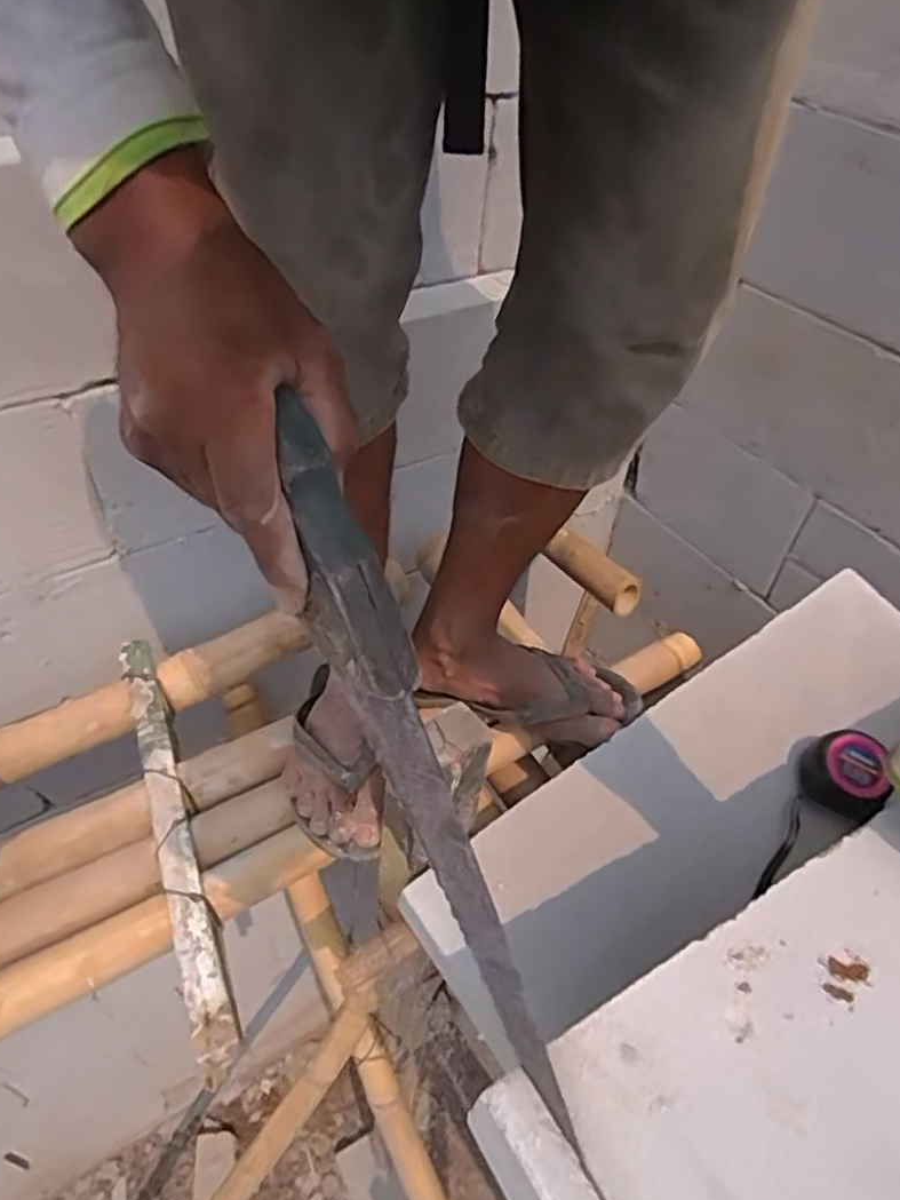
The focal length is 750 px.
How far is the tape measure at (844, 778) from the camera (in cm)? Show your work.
Opposite edges: (856, 730), (856, 826)
True size: about 8.4 cm
Size in pixels = 826 - 730 = 96 px
Distance = focal length * true size / size in pixels = 750 * 8.4 / 96 = 65.6 cm
